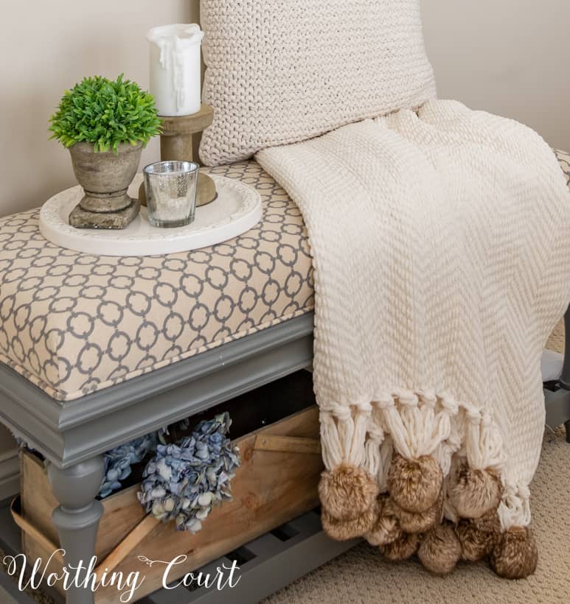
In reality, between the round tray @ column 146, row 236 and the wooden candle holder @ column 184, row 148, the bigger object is the round tray.
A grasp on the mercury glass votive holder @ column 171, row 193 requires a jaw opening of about 0.2 feet.
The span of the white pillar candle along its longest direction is 0.4 feet.
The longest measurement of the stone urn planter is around 0.3 feet.
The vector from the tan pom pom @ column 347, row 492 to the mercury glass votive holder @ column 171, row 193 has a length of 1.6 feet.
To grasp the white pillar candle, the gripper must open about 0.2 feet.
